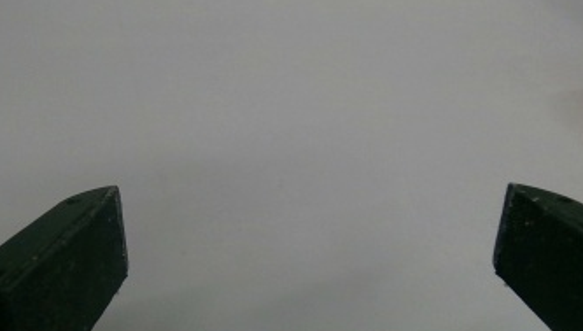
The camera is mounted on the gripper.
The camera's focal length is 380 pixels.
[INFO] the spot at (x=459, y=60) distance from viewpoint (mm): 309
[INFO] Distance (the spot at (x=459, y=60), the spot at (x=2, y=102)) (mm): 311
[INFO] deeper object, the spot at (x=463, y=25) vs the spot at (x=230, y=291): spot at (x=463, y=25)
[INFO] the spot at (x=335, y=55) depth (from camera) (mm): 286
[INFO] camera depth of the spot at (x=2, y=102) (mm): 191
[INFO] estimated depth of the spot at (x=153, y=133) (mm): 196
